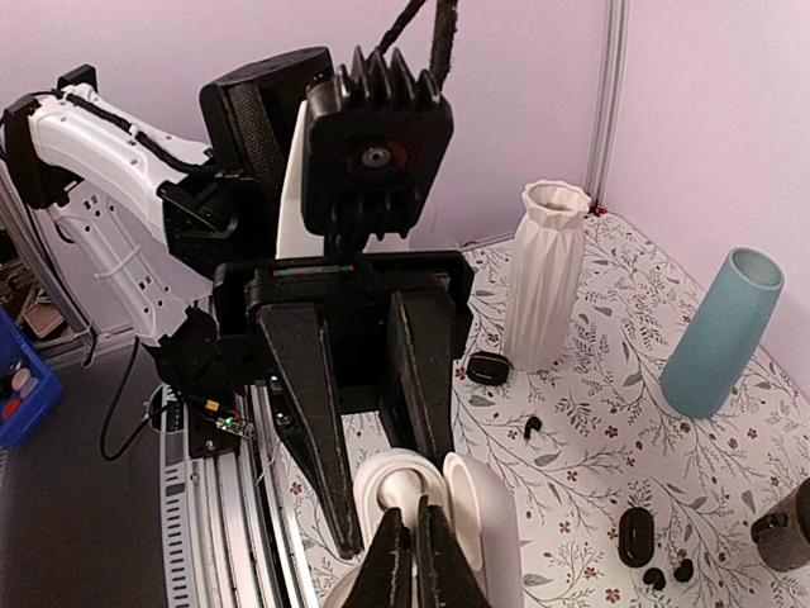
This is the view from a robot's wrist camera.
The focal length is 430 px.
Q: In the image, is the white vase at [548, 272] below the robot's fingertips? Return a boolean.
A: false
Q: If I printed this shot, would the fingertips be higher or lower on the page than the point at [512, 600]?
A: higher
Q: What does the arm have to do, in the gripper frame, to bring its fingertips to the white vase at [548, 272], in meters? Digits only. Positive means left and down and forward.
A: [-0.146, 0.069, 0.338]
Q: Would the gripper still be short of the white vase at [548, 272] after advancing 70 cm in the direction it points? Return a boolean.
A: false
